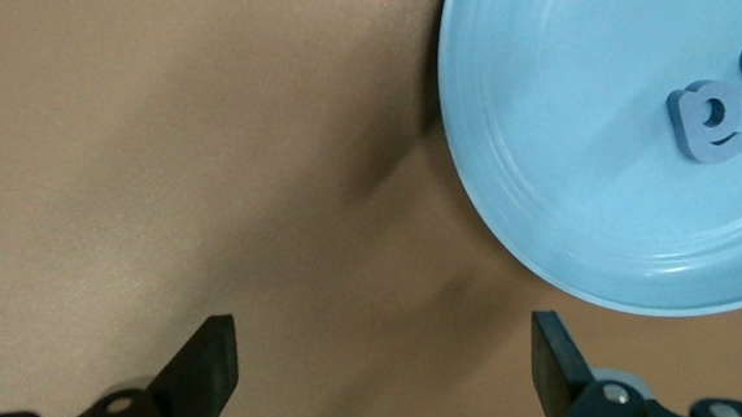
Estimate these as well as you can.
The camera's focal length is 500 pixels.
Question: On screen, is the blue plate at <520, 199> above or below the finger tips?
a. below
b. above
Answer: b

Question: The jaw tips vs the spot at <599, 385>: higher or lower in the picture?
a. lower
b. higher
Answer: b

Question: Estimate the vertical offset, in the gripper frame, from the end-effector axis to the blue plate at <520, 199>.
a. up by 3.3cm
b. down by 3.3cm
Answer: a

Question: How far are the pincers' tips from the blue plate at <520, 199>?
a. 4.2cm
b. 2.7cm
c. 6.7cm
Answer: c

